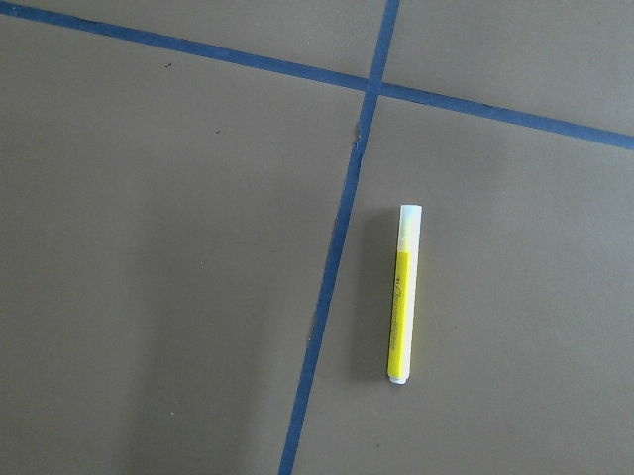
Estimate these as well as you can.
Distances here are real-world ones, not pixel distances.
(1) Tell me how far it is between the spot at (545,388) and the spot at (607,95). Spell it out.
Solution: Twenty-three centimetres.
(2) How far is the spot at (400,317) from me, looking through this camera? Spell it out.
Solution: Thirty-four centimetres.
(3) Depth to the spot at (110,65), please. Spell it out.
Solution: Thirty-six centimetres.
